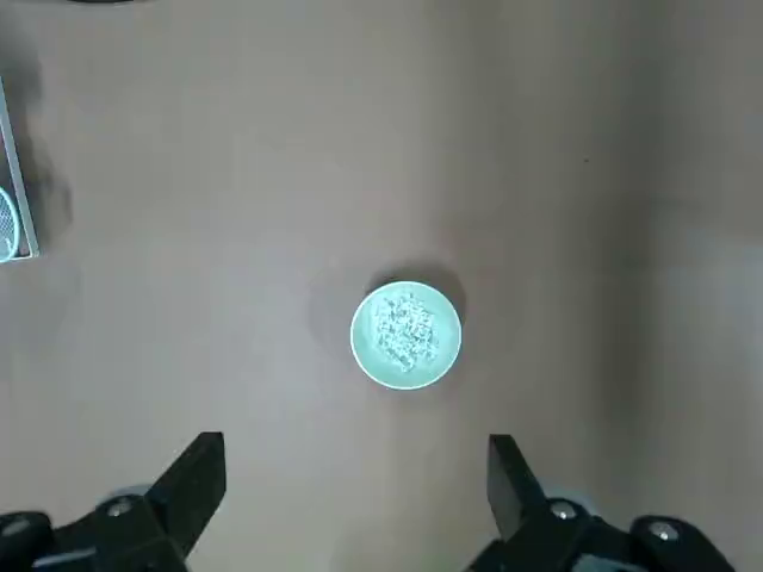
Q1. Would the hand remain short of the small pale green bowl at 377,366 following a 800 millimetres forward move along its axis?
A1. no

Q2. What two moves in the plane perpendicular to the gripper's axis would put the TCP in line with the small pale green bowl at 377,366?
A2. 7 millimetres left; 98 millimetres down

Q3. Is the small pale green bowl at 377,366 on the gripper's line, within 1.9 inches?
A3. no

